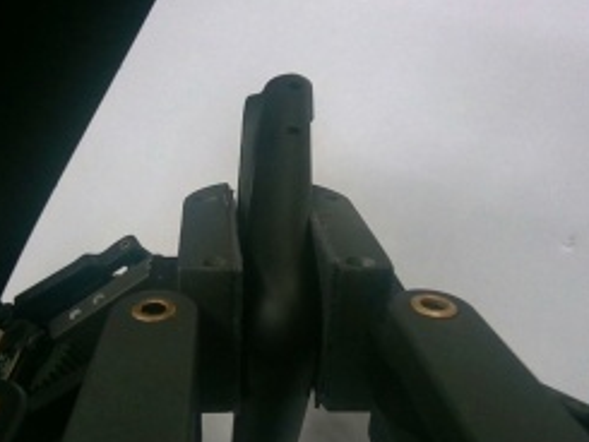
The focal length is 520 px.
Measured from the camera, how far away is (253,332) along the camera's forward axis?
0.084 metres

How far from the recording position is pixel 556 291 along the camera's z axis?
20.4 centimetres

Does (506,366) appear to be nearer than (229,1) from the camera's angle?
Yes

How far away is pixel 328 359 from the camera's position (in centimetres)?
8.3

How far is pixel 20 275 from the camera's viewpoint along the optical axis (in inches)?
18.40

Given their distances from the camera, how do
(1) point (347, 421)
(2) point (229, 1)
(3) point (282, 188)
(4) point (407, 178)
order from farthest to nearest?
(2) point (229, 1)
(4) point (407, 178)
(1) point (347, 421)
(3) point (282, 188)

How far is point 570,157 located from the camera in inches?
8.61

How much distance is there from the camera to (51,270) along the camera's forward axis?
431 millimetres

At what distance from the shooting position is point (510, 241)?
0.723ft

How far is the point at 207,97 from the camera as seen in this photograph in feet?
1.230

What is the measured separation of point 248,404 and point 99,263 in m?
0.127

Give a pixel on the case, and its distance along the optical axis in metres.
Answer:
[275, 178], 0.103 metres

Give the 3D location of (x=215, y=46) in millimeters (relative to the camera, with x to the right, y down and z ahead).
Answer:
(-60, -130, 390)

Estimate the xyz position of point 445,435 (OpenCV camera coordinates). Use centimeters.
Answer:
(1.6, 2.3, 5.8)

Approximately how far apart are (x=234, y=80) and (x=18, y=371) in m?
0.254

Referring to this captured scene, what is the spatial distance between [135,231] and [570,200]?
0.897ft

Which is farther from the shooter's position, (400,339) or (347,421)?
(347,421)
